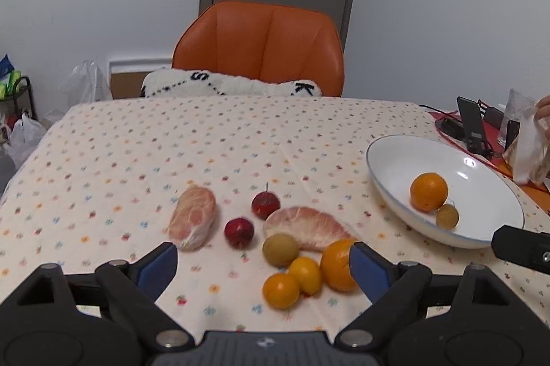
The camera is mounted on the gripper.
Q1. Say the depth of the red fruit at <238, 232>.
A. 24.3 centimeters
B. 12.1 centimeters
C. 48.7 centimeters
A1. A. 24.3 centimeters

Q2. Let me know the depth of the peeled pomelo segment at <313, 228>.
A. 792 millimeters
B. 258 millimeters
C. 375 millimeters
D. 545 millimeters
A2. B. 258 millimeters

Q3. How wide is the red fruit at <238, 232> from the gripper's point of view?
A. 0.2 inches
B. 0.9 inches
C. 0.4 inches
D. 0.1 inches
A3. B. 0.9 inches

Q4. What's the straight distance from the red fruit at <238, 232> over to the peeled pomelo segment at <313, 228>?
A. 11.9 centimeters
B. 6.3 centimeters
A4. B. 6.3 centimeters

